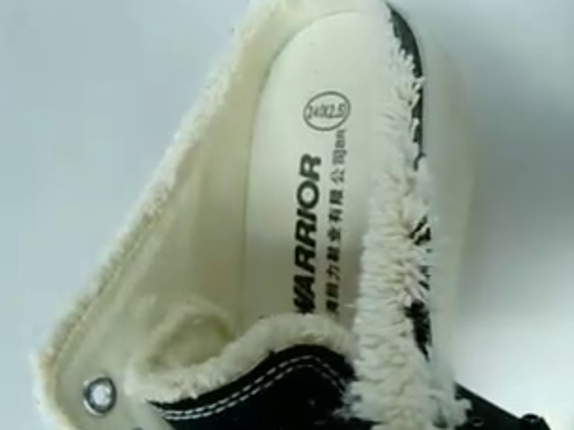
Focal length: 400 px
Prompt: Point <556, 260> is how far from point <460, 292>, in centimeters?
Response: roughly 3.8 cm

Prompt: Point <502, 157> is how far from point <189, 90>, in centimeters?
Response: roughly 14.0 cm

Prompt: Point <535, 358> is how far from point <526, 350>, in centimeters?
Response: roughly 0.5 cm

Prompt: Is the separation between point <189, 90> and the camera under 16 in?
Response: yes

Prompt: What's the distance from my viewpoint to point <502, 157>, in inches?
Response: Close to 5.0 in.

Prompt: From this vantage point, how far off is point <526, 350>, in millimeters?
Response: The depth is 118 mm.

